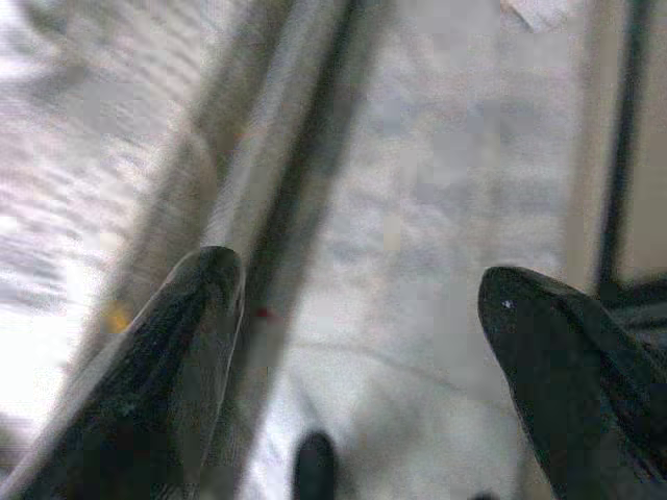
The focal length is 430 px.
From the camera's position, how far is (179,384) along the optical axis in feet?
0.207

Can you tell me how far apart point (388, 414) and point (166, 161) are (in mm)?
528

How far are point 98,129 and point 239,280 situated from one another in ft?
1.060

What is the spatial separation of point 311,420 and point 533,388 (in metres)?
0.661

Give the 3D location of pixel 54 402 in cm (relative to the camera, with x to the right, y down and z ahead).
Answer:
(-19.8, 10.6, 29.8)

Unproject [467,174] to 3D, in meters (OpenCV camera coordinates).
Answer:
(0.243, -0.144, 0.790)

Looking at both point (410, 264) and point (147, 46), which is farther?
point (410, 264)

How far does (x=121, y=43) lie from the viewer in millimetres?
367

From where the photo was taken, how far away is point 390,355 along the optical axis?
70.6cm

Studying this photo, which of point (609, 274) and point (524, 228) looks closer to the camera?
point (609, 274)

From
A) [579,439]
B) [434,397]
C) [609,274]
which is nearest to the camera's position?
[579,439]

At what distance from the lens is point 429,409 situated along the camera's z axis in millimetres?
687

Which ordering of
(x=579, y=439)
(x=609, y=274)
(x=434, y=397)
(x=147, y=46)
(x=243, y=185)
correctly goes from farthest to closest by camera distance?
(x=434, y=397), (x=609, y=274), (x=243, y=185), (x=147, y=46), (x=579, y=439)

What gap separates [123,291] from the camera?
0.328 metres

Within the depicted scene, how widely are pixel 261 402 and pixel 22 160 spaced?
0.493 meters

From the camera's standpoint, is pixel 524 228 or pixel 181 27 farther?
pixel 524 228

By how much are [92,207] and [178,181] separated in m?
0.068

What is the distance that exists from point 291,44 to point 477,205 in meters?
0.452

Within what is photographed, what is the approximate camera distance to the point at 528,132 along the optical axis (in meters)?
0.814

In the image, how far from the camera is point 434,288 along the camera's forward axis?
0.732 m

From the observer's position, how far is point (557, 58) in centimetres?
84.3

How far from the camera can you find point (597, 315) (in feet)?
0.238

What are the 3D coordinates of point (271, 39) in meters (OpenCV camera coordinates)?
(-0.068, -0.220, 0.436)
